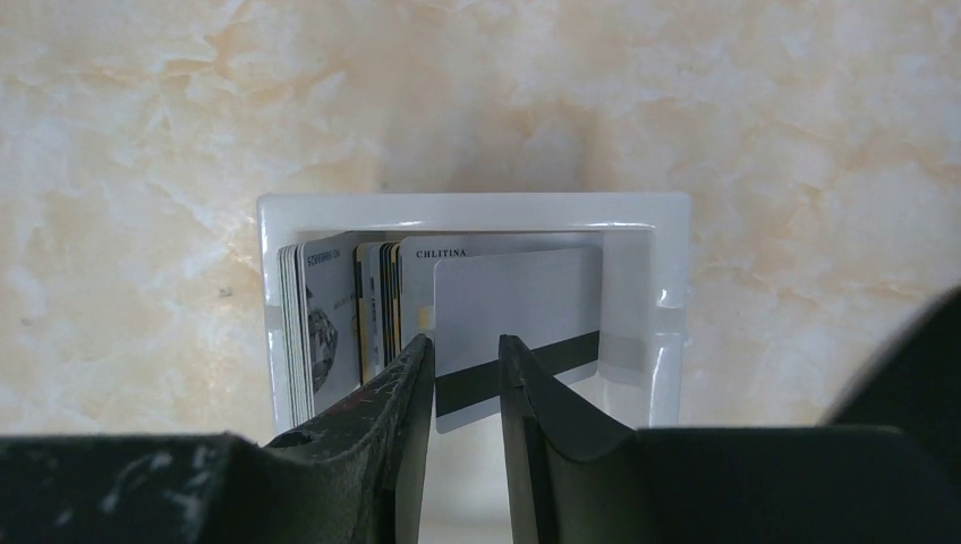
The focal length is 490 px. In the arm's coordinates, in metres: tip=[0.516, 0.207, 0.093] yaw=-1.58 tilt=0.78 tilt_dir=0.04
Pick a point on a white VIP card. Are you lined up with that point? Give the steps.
White VIP card: at (525, 295)
Going straight down, the gripper lands at: (467, 342)
Gap right in the picture: about 0.018 m
Gap up in the picture: about 0.012 m
Picture right, in the arm's axes = (cos(yaw), sin(yaw)) = (cos(-1.58), sin(-1.58)) = (-0.009, -1.000)
Picture up, in the arm's axes = (-sin(yaw), cos(yaw)) = (1.000, -0.009)
Move = gap right * picture right + gap up * picture up = 0.018 * (-0.009, -1.000) + 0.012 * (1.000, -0.009) = (0.012, -0.018) m
New position = tip + move = (0.516, 0.207) + (0.012, -0.018) = (0.528, 0.189) m
Length of the move = sqrt(0.012^2 + (-0.018)^2) = 0.022 m
Lined up (within 0.02 m)? 0.022 >= 0.02, so no
